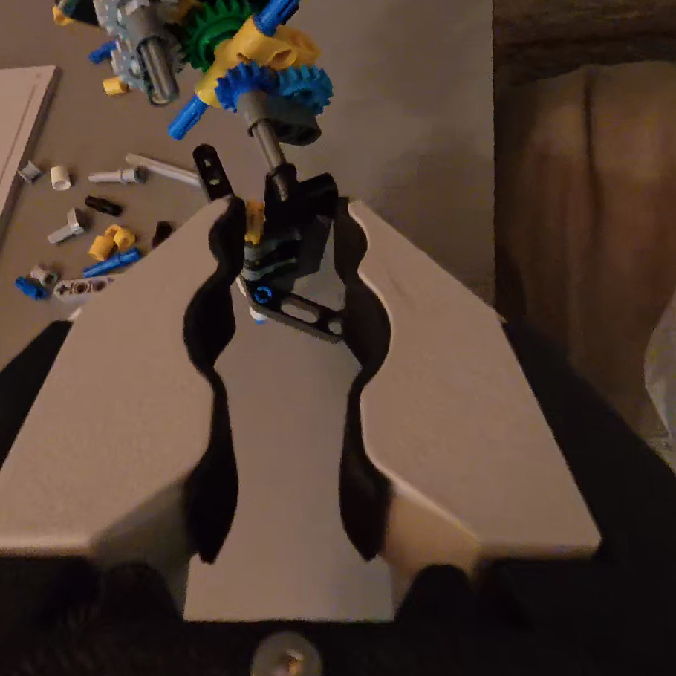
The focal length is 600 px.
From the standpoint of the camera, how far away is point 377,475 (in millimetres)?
74

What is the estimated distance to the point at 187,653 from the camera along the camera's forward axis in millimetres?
54

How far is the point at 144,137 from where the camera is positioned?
0.247 m

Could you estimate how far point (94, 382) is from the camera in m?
0.082

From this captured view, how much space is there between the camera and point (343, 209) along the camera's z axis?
0.423ft

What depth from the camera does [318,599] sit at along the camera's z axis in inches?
7.02

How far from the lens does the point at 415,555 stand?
2.98 inches

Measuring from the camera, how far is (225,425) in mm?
80

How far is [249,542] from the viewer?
0.186 meters
